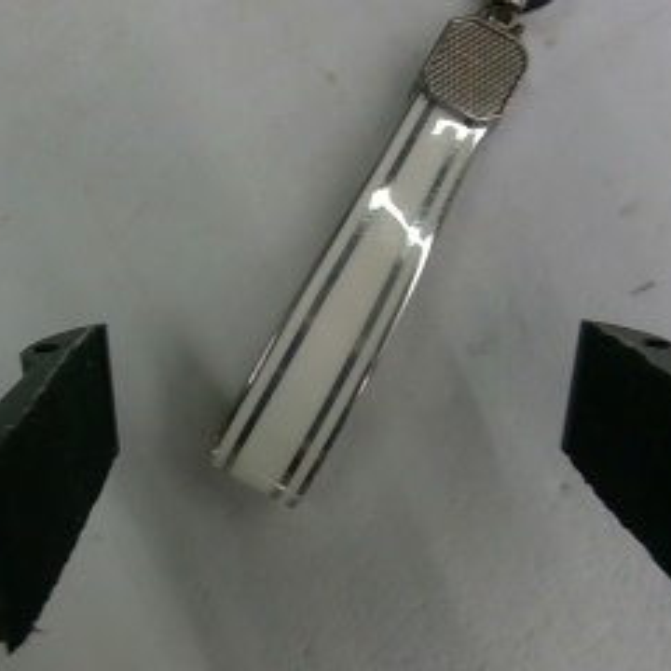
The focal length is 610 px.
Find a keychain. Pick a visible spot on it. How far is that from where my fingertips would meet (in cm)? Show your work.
Where the fingertips would meet: pixel (324, 370), depth ≈ 11.2 cm
Keychain: pixel (308, 381), depth ≈ 10.8 cm
Forward = object depth - fingertip depth = 10.8 - 11.2 = -0.4 cm
Right of the fingertips ≈ -0.3 cm
Down from the fingertips ≈ 0.2 cm
Straight-line distance = √(forward² + right² + down²) = √((-0.4)² + (-0.3)² + 0.2²) = 0.5 cm
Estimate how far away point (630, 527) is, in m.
0.082
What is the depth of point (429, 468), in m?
0.113
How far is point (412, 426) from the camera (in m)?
0.113
